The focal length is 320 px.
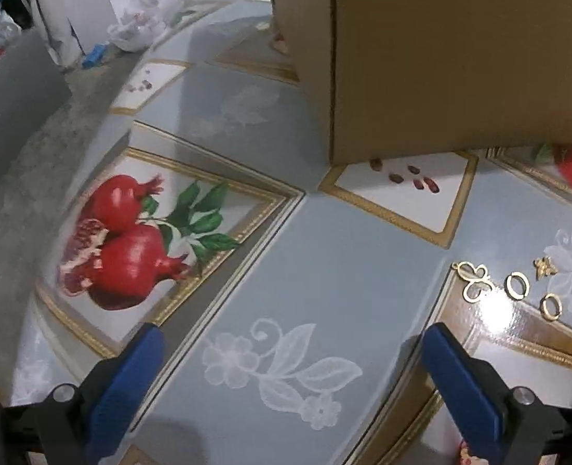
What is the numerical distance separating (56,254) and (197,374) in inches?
4.13

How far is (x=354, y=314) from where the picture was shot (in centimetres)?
11.2

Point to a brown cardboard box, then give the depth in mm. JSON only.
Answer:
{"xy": [471, 47], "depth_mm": 89}

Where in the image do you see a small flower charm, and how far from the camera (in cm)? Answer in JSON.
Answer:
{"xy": [545, 265], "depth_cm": 11.1}

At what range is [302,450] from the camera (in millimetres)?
90

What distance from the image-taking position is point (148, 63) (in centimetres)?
22.1

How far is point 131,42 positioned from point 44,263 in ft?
4.54

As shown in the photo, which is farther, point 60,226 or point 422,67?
point 60,226

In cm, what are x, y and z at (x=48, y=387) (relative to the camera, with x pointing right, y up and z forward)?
(-11.1, -7.1, 10.4)

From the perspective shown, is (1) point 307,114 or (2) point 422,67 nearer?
(2) point 422,67

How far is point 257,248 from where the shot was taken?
12.9 centimetres

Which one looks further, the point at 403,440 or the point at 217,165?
the point at 217,165

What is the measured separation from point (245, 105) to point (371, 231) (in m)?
0.10

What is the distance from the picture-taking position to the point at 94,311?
4.71 inches

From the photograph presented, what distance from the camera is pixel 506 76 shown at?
0.330 ft

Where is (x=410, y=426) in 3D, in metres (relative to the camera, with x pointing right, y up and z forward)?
(0.043, -0.067, 0.090)

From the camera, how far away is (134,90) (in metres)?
0.20

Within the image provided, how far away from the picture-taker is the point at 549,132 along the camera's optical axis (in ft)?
0.44

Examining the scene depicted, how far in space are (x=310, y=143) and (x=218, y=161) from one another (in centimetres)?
4.6

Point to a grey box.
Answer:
(3, 104)
